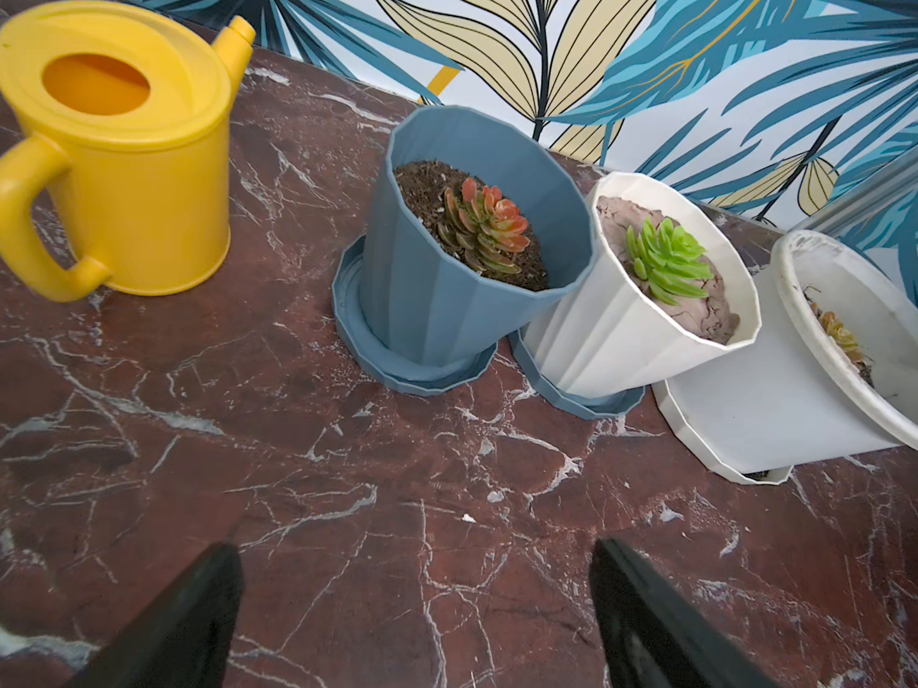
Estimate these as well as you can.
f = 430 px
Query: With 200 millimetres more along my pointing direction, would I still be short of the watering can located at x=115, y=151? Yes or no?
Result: No
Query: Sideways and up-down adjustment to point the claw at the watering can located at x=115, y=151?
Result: Needs 132 millimetres to the left and 62 millimetres up to point at the watering can located at x=115, y=151.
